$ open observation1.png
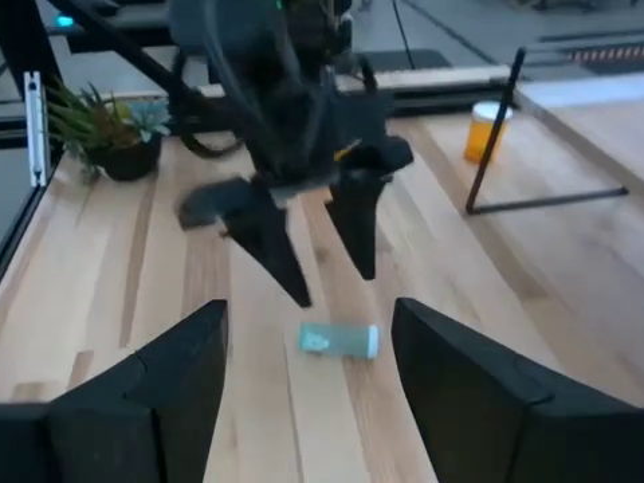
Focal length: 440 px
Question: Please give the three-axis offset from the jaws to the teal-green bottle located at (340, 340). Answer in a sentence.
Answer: Go 4.5 cm right, 14.3 cm down and 21.0 cm forward.

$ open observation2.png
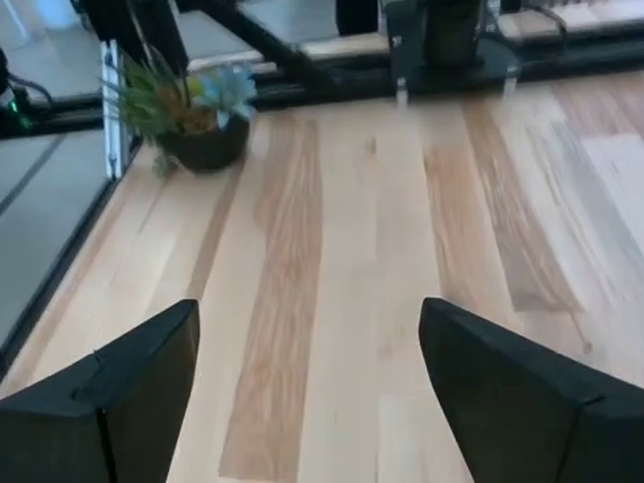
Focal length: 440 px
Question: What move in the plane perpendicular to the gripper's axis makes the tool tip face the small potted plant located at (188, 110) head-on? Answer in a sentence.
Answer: The offset is 8.7 cm left and 3.0 cm up.

